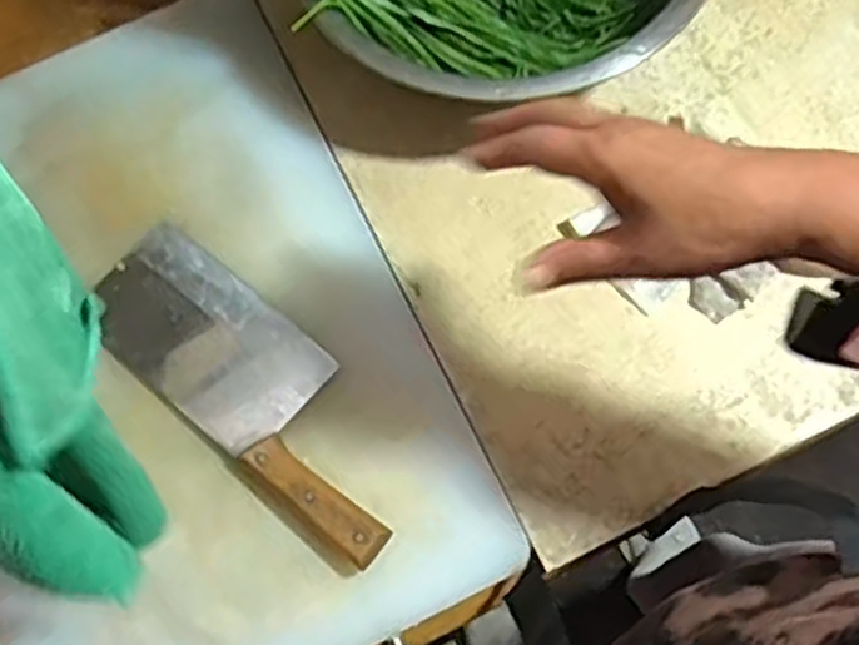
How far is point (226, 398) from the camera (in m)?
0.658
